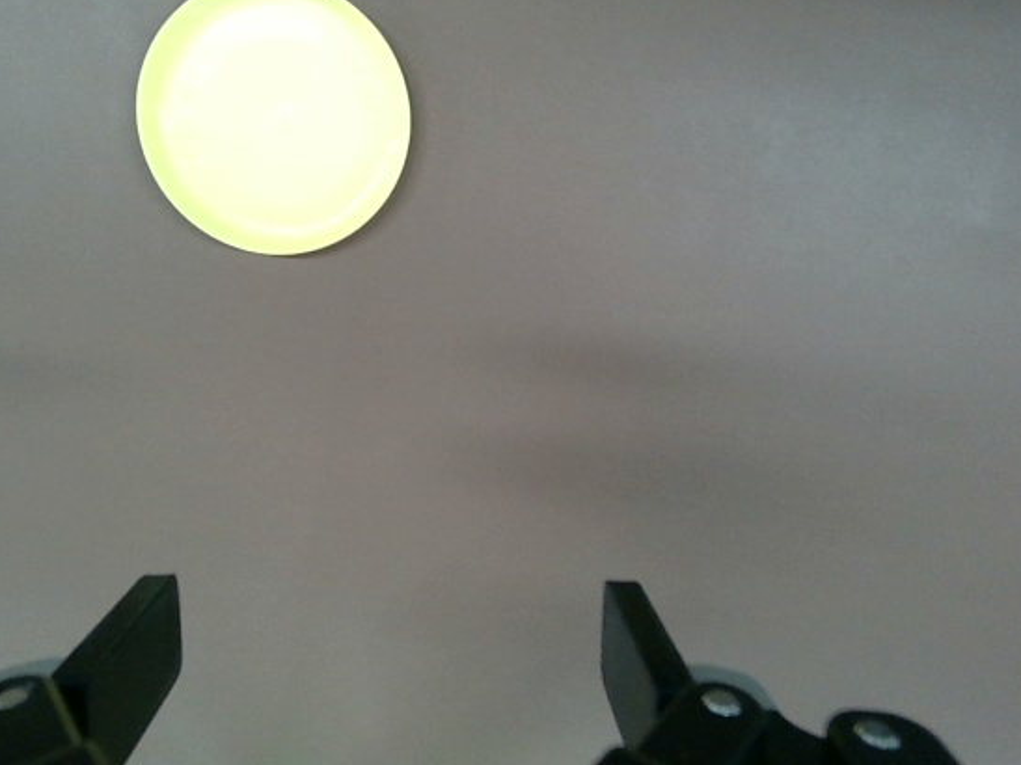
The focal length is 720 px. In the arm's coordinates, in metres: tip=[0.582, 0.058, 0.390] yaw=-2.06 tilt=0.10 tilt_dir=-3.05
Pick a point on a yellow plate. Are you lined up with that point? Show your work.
Yellow plate: at (274, 120)
Spot straight below the gripper: (396, 311)
Error right in the image ≈ -0.082 m
Error up in the image ≈ 0.139 m
Image right, in the arm's axes = (cos(yaw), sin(yaw)) = (cos(-2.06), sin(-2.06)) = (-0.470, -0.883)
Image up, in the arm's axes = (-sin(yaw), cos(yaw)) = (0.883, -0.470)
Move = error right · image right + error up · image up = -0.082 · (-0.470, -0.883) + 0.139 · (0.883, -0.470) = (0.161, 0.007) m
Target = tip + move = (0.582, 0.058) + (0.161, 0.007) = (0.743, 0.065) m
Length of the move = √(0.161² + 0.007²) = 0.161 m
Lined up (within 0.02 m)? 0.161 ≥ 0.02, so no
